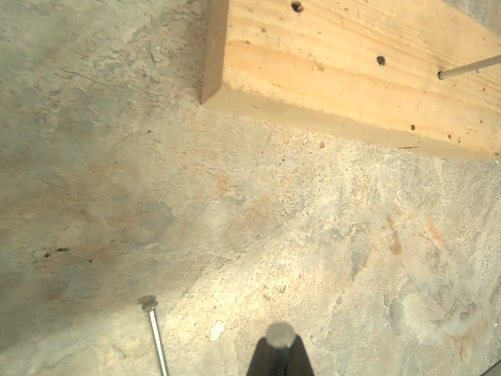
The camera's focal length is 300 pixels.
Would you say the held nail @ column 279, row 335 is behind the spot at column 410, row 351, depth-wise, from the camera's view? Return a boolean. false
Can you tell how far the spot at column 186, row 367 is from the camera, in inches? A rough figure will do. 6 inches
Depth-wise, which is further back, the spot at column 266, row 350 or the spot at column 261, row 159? the spot at column 261, row 159
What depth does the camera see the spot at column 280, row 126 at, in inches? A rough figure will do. 7 inches
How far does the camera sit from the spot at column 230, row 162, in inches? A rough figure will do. 6 inches
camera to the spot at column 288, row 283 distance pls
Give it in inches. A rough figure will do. 7 inches
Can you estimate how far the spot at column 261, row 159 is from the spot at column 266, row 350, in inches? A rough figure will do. 4 inches
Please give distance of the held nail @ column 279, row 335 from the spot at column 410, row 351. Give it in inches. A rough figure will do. 7 inches
